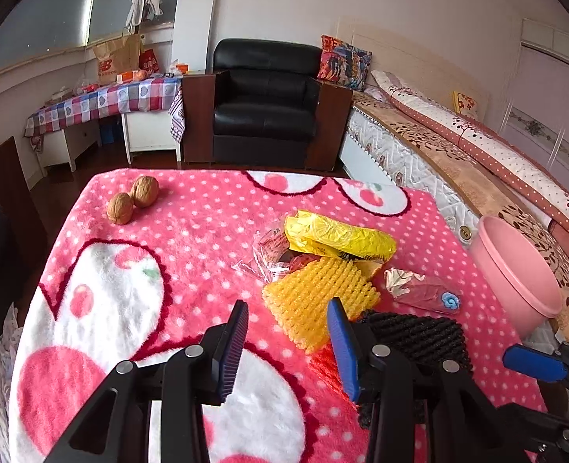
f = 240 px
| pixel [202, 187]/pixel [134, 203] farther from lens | pixel [202, 187] |
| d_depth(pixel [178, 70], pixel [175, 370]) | 109.0 centimetres |
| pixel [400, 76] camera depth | 149.8 centimetres |
